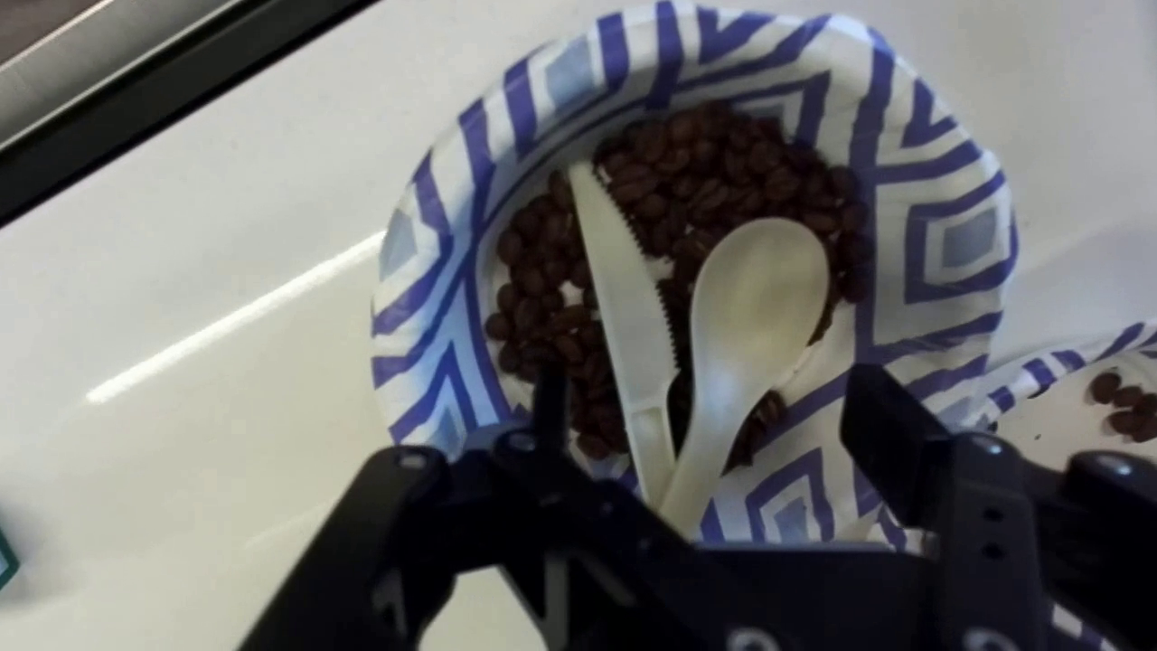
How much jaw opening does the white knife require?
1.6 cm
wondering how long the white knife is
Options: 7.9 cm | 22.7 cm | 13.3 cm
7.9 cm
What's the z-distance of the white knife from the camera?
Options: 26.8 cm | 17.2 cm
17.2 cm
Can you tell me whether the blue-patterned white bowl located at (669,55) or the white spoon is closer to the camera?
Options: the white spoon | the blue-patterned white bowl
the blue-patterned white bowl
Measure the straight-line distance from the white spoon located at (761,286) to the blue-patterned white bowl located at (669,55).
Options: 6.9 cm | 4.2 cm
6.9 cm
